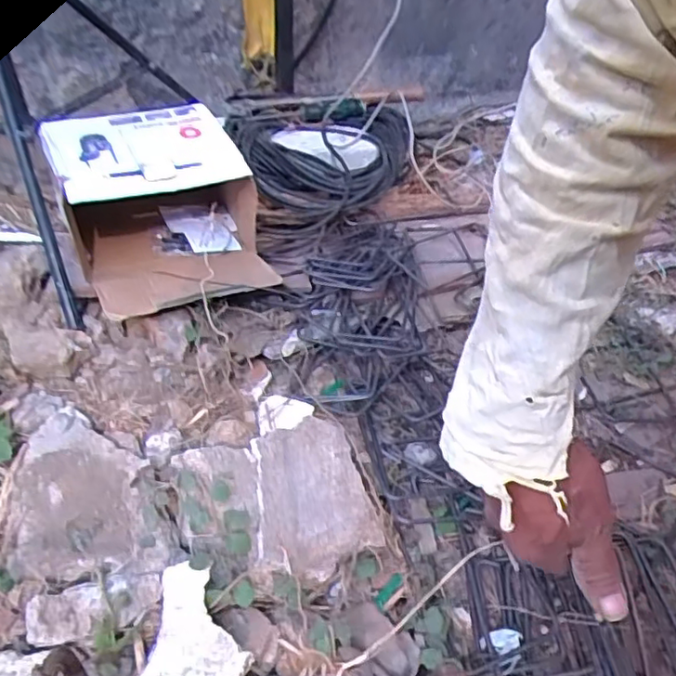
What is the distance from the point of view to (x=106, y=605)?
1.543 feet

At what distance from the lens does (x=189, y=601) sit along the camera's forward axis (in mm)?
459

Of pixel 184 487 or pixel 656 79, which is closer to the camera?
pixel 656 79

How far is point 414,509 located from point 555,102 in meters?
0.406

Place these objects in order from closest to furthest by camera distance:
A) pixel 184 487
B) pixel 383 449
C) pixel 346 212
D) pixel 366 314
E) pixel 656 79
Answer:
pixel 656 79 → pixel 184 487 → pixel 383 449 → pixel 366 314 → pixel 346 212

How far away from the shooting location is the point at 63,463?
55.4 centimetres

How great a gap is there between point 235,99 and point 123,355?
0.519 meters

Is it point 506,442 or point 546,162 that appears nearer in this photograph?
point 546,162

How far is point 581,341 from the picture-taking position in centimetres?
32.1

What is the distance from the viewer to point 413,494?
2.003ft

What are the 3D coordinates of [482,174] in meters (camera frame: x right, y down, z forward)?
(0.247, -0.281, 1.056)

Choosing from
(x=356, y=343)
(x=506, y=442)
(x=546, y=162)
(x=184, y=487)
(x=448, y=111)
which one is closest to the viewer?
(x=546, y=162)

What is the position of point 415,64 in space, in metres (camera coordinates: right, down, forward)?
(0.154, -0.541, 1.221)

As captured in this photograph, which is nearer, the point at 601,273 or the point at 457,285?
the point at 601,273

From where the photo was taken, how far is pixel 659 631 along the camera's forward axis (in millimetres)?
536

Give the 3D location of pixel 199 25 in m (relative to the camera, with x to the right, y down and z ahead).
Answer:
(-0.234, -0.527, 1.041)

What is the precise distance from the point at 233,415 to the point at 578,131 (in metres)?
0.471

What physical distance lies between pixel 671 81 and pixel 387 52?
95.7 centimetres

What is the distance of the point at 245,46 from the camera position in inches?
41.59

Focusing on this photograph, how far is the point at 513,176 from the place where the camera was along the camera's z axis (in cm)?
30.6

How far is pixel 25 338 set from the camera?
2.302ft

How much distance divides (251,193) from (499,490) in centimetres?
55.9

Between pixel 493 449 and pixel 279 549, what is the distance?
0.773 ft
